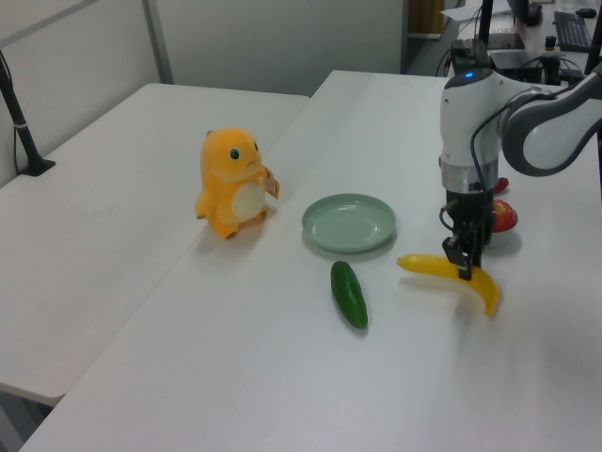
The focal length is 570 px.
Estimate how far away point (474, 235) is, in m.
0.95
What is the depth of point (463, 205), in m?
0.92
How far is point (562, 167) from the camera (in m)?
0.78
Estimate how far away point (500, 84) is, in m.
0.84
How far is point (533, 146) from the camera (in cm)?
76.3
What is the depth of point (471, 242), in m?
0.96
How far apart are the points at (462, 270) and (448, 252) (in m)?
0.06
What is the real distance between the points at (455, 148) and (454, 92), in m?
0.09
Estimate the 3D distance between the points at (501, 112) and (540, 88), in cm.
6.4
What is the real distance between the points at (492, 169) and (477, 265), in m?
0.21
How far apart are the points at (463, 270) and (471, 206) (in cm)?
13.3
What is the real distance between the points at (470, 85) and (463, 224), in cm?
23.1
